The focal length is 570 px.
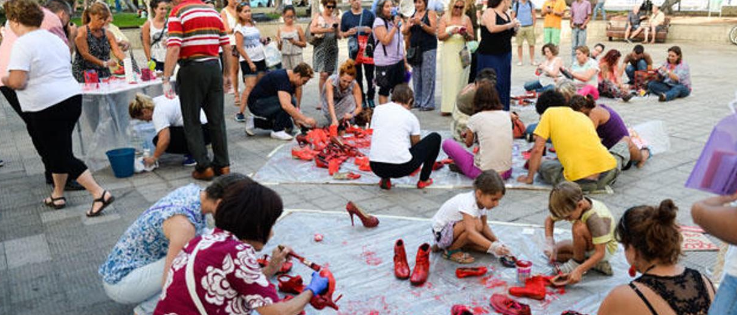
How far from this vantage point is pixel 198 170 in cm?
537

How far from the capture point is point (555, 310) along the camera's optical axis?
120 inches

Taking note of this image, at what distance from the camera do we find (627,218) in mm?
2218

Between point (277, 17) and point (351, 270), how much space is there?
23.2 meters

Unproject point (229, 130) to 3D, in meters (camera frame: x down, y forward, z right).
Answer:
(-0.34, 7.34, -1.78)

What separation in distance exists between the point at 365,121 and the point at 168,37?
2.81m

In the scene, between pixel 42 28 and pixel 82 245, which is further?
pixel 42 28

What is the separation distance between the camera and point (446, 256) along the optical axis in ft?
12.0

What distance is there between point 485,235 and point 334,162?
2.23 m

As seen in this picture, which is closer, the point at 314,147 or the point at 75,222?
the point at 75,222

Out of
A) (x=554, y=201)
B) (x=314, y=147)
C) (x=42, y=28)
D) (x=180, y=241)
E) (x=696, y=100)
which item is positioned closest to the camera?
(x=180, y=241)

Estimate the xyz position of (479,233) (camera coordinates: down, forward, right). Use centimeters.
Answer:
(47, 358, 69)

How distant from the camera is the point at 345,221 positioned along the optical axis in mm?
4302

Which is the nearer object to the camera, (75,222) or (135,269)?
(135,269)

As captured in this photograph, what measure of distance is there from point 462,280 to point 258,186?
1701mm

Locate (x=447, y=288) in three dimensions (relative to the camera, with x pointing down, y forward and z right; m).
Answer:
(0.75, 3.31, 0.46)

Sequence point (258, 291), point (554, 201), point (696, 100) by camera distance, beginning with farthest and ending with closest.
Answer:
point (696, 100)
point (554, 201)
point (258, 291)

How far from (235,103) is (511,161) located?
509 cm

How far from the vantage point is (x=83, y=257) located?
3808mm

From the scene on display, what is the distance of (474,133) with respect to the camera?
499 centimetres

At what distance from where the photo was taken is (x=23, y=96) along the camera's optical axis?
4275 mm

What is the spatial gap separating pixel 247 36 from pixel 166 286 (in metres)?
6.37

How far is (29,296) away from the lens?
10.9 feet
